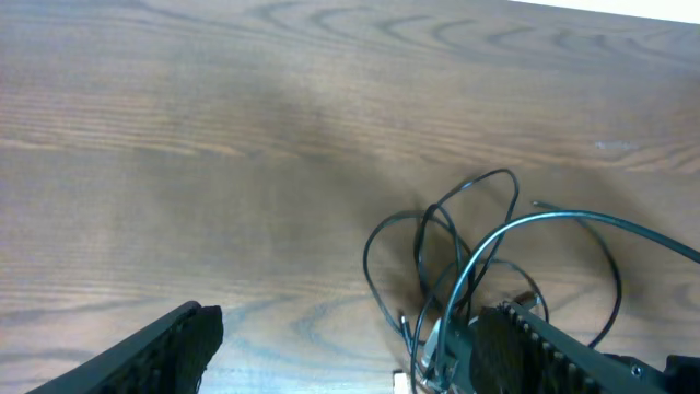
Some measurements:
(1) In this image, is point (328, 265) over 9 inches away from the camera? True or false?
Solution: true
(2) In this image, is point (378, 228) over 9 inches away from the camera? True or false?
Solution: true
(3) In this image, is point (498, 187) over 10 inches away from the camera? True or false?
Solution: true
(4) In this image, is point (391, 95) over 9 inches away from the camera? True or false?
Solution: true
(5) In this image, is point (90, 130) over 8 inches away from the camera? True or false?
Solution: true
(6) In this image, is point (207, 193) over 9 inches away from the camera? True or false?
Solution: true
